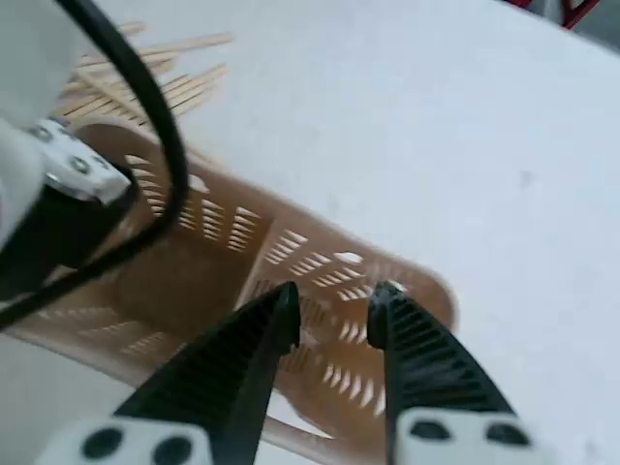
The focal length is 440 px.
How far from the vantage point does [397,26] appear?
1.177 ft

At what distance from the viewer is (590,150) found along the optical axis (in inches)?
14.78

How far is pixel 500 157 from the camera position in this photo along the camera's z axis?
1.184 ft

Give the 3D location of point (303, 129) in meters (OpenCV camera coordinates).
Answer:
(-0.001, -0.073, 0.332)

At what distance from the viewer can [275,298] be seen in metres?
0.13

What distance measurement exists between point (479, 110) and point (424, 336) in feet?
1.01

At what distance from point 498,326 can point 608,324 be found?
0.312 feet

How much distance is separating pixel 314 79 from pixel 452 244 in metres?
0.17

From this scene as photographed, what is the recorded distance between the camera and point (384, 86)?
349 millimetres

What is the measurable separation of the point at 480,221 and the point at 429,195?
0.05m

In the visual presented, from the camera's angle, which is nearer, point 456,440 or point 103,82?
point 456,440

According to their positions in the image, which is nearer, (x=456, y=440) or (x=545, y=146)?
(x=456, y=440)

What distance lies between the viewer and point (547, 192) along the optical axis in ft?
1.20

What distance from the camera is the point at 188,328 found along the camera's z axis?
0.27 meters

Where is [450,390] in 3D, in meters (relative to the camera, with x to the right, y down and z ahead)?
(0.028, 0.032, 0.086)

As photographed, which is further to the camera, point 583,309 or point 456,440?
point 583,309

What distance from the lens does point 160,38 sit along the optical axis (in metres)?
0.33

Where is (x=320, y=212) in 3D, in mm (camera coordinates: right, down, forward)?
(11, -10, 322)

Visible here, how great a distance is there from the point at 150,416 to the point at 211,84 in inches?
11.38

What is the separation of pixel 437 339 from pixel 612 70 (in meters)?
0.41

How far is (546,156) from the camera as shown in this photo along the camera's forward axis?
36.9cm
